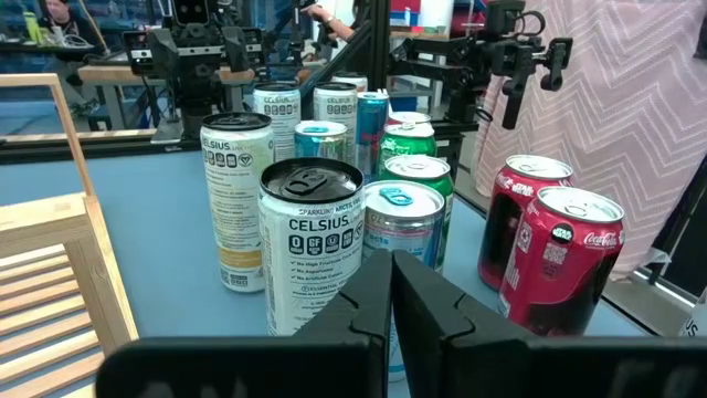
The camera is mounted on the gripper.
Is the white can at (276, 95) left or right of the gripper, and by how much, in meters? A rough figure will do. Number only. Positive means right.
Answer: -0.10
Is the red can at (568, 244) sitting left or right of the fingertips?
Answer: right
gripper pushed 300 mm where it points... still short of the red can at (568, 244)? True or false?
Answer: false
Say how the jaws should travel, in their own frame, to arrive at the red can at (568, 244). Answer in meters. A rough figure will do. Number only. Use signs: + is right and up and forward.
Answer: (0.13, -0.05, 0.12)
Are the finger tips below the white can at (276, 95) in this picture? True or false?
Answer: true
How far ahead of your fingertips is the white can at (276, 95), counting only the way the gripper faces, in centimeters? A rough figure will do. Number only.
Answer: 33
